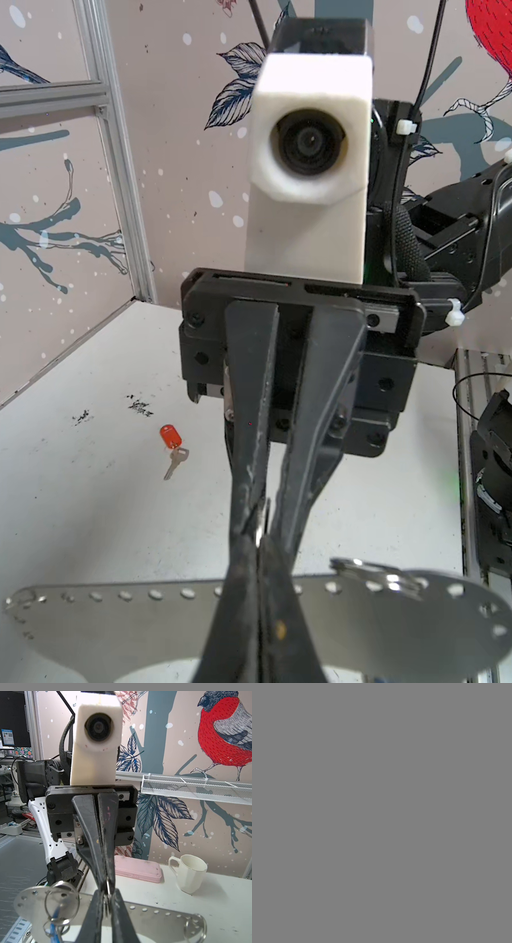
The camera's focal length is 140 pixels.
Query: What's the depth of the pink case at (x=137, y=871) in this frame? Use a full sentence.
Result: Measured from the camera, the pink case at (x=137, y=871) is 58.6cm away.
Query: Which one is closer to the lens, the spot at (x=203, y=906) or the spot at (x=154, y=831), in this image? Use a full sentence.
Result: In the depth comparison of the spot at (x=203, y=906) and the spot at (x=154, y=831), the closer one is the spot at (x=203, y=906).
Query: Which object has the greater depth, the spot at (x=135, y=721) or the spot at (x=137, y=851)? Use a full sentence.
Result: Out of the spot at (x=135, y=721) and the spot at (x=137, y=851), the one further from the camera is the spot at (x=137, y=851).
